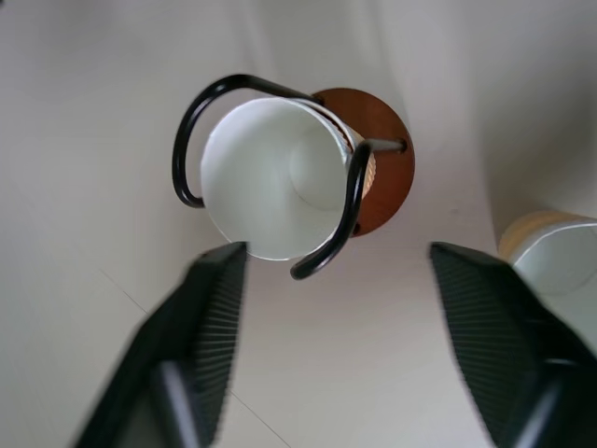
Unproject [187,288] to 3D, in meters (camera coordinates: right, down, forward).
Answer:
(-0.022, 0.012, 0.071)

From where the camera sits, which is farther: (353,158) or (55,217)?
(55,217)

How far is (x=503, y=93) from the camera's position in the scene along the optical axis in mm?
221

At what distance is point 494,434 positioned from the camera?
0.073 m

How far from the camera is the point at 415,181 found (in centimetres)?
25.1

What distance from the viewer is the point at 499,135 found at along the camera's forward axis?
0.743ft

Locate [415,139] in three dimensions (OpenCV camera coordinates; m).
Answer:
(0.078, -0.058, 0.245)

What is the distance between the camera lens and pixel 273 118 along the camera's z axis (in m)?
0.202

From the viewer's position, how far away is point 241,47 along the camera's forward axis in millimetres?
273

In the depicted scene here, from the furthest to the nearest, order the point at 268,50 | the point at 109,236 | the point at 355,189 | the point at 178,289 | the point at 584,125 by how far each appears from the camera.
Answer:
the point at 109,236 → the point at 268,50 → the point at 584,125 → the point at 355,189 → the point at 178,289

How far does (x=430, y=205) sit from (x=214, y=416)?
0.707ft

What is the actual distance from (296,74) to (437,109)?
0.101m

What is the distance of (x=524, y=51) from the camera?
21.2 centimetres

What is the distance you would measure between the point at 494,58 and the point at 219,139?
17.1 cm

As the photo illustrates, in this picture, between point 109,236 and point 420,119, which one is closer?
point 420,119

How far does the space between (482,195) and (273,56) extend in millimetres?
175

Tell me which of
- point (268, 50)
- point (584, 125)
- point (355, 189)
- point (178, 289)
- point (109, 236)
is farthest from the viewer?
point (109, 236)

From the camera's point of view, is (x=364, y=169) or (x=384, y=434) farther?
(x=384, y=434)

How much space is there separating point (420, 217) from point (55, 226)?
379 mm

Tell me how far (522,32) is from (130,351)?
25.5 cm

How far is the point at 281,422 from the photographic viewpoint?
0.342 meters

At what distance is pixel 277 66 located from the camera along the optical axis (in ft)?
0.874

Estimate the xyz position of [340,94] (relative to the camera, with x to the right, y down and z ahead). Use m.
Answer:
(0.028, -0.090, 0.248)
